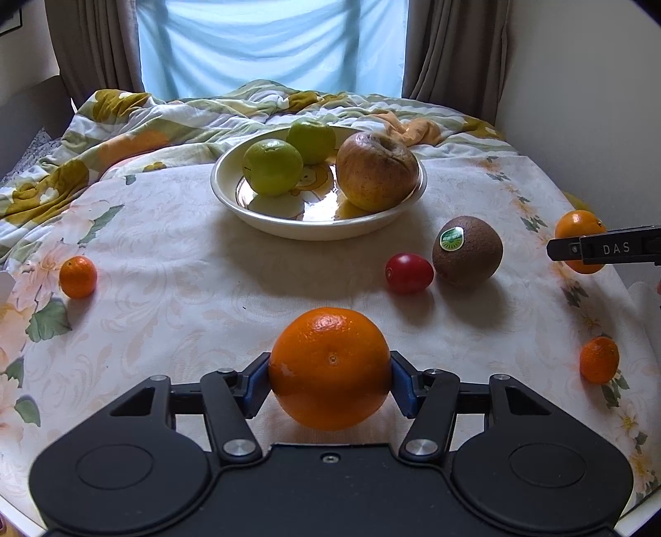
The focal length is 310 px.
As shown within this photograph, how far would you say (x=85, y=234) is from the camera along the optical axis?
0.250 m

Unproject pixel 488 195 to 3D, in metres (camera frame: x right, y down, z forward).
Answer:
(0.177, -0.105, 0.302)

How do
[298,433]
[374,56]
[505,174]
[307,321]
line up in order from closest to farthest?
[307,321] < [298,433] < [505,174] < [374,56]

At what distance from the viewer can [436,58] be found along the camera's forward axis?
982 millimetres

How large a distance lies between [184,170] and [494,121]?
53.05 inches

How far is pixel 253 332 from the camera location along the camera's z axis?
18.7 cm

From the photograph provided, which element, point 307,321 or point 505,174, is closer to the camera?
point 307,321

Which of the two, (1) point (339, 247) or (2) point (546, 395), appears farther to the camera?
(1) point (339, 247)

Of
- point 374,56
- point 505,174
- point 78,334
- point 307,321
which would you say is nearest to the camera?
point 307,321

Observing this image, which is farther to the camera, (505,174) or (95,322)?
(505,174)

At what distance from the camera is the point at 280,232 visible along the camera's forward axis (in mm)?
219

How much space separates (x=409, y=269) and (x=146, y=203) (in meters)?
0.273

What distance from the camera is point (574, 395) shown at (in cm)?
15.6

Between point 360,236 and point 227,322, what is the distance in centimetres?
12.4

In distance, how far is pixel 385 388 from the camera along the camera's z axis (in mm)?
122

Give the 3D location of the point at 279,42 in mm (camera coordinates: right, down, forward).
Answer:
(-233, -1128, 1063)

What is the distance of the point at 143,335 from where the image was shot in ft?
0.594

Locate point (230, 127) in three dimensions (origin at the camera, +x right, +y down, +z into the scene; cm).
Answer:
(-28.6, -46.1, 76.3)

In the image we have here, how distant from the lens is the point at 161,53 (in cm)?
100.1

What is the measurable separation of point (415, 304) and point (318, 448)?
0.157 m

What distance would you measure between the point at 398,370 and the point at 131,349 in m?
0.171

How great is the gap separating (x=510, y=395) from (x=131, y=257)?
0.921 ft

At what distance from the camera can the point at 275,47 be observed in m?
1.081
